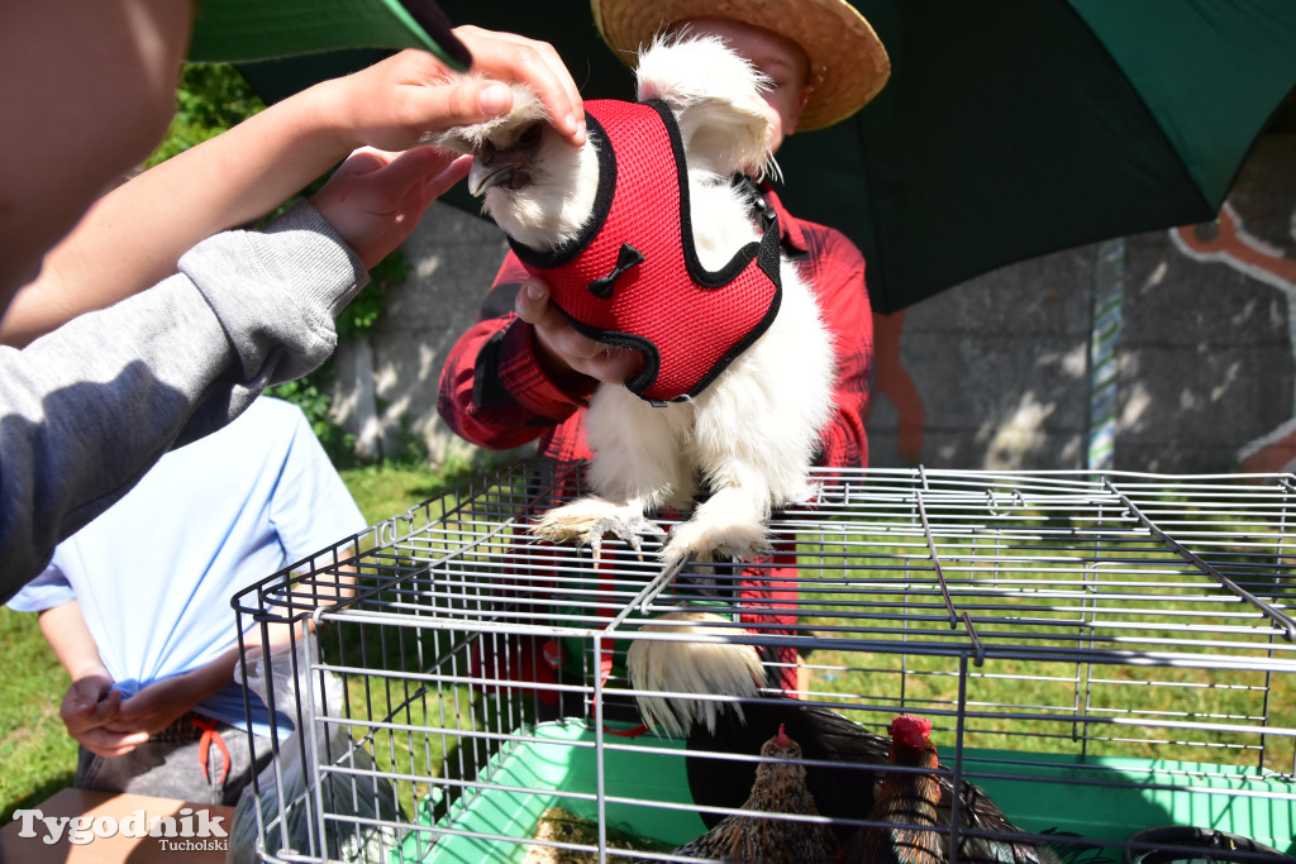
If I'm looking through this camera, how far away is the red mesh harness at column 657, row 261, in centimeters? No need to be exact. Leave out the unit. 49
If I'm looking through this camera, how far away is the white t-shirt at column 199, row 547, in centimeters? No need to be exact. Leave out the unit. 76
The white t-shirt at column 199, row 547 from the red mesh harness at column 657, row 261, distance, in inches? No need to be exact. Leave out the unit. 20
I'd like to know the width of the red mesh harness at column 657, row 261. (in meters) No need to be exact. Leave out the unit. 0.17
